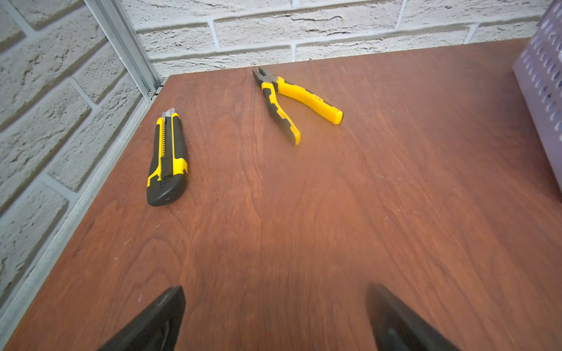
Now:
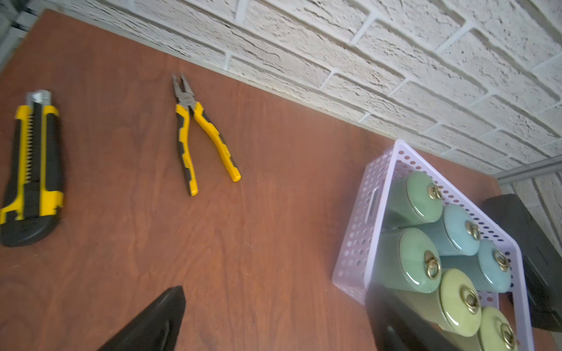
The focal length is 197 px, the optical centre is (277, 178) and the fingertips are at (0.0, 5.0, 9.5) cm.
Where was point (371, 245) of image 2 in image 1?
out of view
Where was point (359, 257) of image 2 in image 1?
out of view
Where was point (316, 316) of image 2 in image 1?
out of view
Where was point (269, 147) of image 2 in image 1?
[362, 91]
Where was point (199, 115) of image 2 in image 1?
[282, 83]
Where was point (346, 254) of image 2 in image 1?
out of view
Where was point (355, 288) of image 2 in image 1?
out of view
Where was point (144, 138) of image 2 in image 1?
[241, 117]
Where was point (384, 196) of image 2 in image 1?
out of view
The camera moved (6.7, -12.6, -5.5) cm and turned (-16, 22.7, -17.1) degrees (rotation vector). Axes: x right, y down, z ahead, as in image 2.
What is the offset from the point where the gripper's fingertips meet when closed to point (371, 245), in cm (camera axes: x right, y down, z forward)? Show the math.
Match in image 1: out of view, so can't triangulate
Depth ≈ 26.1 cm
Right of the camera ≈ 12.5 cm
Down from the camera ≈ 8.3 cm
Offset = (right, down, depth) − fingertips = (12.5, 8.3, 26.1) − (0.0, 5.0, 9.5) = (12.5, 3.3, 16.6) cm
Is that point where the fingertips would close? no
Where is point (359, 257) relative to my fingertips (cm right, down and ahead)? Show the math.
Match in image 1: out of view, so can't triangulate
Depth ≈ 27.3 cm
Right of the camera ≈ 11.3 cm
Down from the camera ≈ 10.2 cm
Offset = (right, down, depth) − fingertips = (11.3, 10.2, 27.3) − (0.0, 5.0, 9.5) = (11.3, 5.2, 17.8) cm
Is that point where the fingertips would close? no
